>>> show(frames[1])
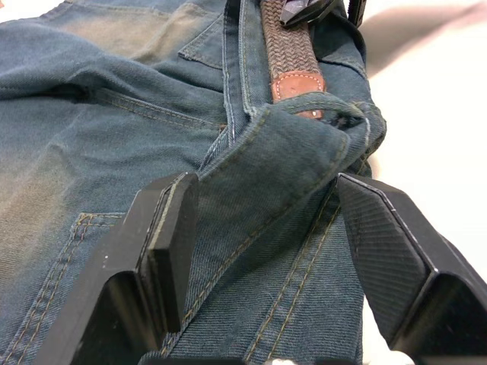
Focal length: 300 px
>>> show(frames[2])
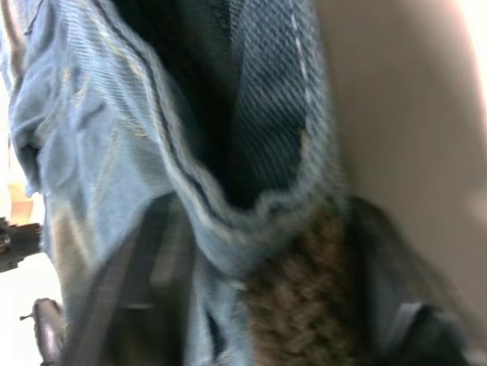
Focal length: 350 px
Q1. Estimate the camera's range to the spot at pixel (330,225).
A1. 6.4 cm.

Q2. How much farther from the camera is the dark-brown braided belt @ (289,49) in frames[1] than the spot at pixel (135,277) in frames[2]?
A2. 15.2 cm.

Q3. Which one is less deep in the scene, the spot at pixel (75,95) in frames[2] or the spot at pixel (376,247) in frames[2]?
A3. The spot at pixel (376,247) in frames[2].

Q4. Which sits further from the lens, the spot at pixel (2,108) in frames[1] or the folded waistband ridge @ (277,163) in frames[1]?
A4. The spot at pixel (2,108) in frames[1].

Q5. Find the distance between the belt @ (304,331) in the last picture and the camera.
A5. 6.2 cm.

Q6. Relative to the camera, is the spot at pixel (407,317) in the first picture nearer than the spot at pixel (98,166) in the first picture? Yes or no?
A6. Yes.

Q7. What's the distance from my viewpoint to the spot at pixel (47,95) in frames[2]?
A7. 21.4 cm.

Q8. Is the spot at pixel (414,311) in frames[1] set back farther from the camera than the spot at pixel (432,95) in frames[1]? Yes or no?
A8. No.

